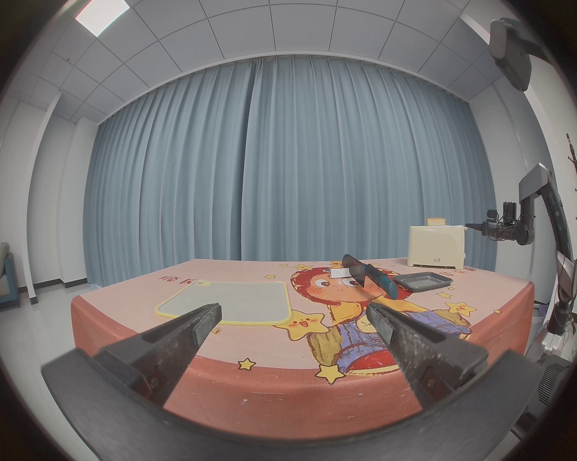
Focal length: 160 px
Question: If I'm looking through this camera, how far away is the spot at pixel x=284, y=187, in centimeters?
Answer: 117 cm, roughly.

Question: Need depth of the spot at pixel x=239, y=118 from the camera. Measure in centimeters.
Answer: Roughly 114 cm.

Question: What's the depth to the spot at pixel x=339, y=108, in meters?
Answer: I'd say 1.15 m.

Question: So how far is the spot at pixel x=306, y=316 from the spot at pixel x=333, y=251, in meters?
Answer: Just about 0.97 m.

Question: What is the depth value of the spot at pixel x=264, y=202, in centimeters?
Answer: Approximately 116 cm.

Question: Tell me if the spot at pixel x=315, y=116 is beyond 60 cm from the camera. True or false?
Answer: True

